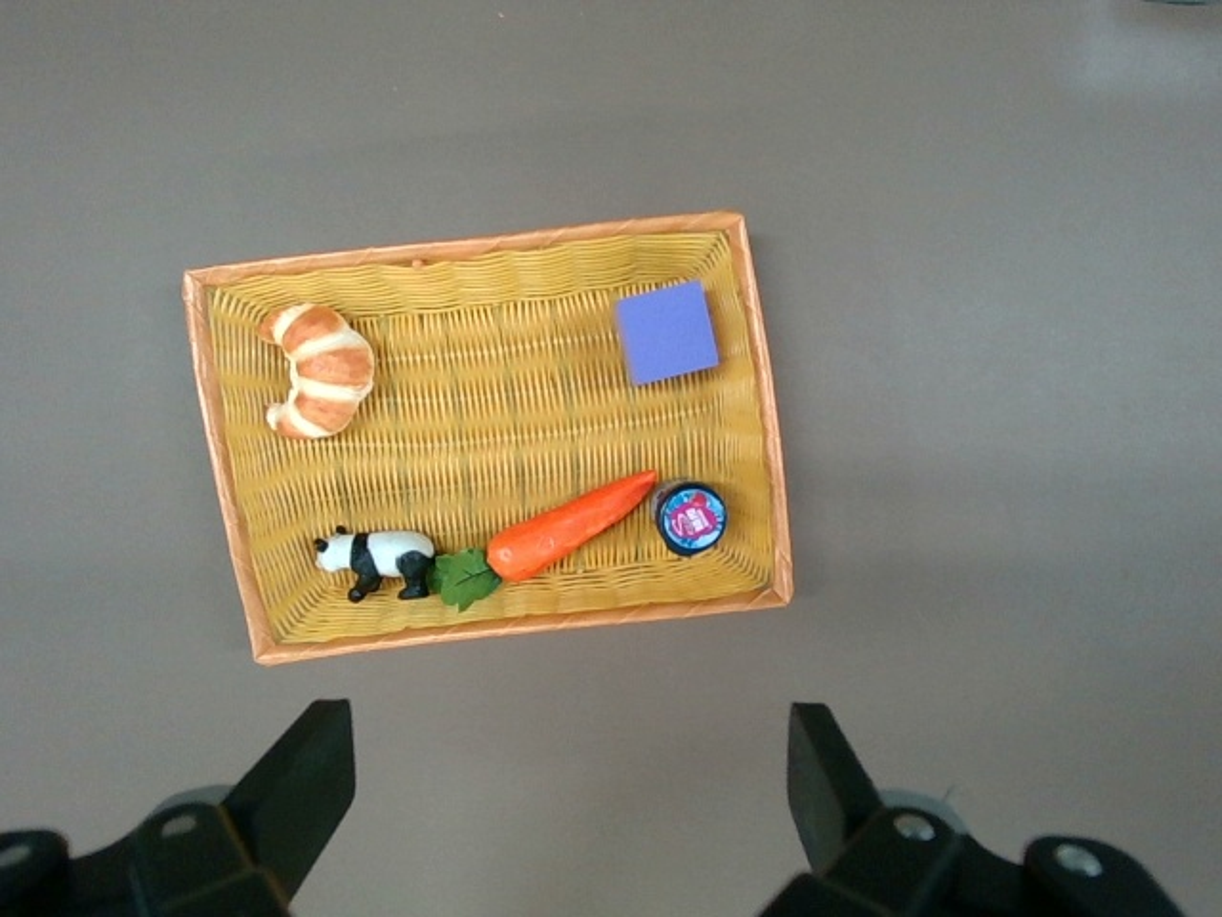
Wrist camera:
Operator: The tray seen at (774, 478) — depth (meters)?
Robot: 0.524 m
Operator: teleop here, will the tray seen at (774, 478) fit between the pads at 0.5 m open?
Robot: yes
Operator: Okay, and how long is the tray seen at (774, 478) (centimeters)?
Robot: 39.8 cm
